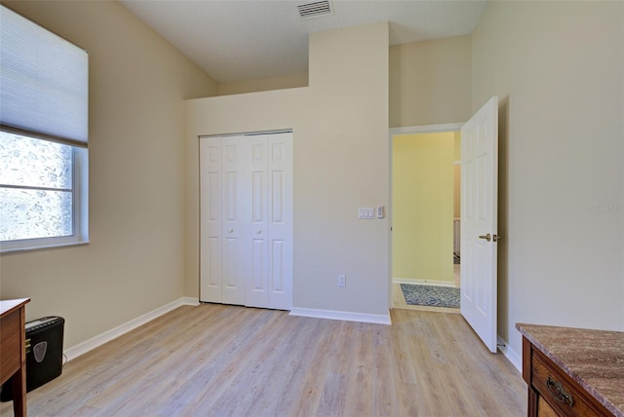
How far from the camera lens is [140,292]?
8.64 ft

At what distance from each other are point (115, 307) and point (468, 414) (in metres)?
2.82

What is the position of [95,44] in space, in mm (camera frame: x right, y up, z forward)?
(-1826, 1383, 2189)

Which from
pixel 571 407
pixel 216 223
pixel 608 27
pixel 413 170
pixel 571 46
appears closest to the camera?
pixel 571 407

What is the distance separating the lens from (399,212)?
4113mm

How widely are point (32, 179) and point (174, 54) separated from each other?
2.06 metres

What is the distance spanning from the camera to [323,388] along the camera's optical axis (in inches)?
66.3

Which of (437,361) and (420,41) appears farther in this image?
(420,41)

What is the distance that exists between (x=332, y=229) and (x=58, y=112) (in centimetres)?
246

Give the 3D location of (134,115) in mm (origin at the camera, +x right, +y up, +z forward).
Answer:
(-1748, 914, 2555)

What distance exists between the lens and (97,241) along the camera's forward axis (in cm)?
220

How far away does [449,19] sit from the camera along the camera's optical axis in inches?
103

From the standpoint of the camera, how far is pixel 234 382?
175cm

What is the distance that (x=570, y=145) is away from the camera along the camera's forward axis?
1467 millimetres

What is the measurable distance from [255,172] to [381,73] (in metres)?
1.74

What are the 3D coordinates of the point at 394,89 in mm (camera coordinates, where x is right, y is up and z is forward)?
(966, 1401, 3051)

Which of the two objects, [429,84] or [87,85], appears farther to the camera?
[429,84]

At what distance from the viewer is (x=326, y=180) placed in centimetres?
282

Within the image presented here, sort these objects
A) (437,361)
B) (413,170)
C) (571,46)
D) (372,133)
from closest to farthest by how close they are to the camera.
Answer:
(571,46) < (437,361) < (372,133) < (413,170)

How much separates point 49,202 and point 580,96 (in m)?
3.51

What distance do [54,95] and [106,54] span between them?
667 millimetres

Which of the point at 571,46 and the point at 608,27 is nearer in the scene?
the point at 608,27

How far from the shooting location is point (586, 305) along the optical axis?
1360 mm
